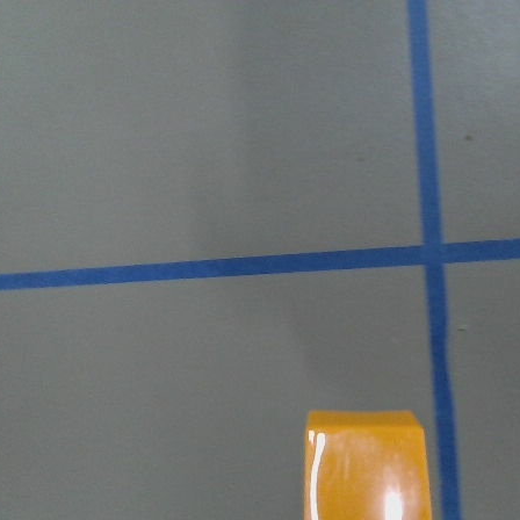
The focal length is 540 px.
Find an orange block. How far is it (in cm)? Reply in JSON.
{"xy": [368, 502], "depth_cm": 13.9}
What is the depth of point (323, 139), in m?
0.28
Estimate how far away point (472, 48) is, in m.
0.27
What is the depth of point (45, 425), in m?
0.32
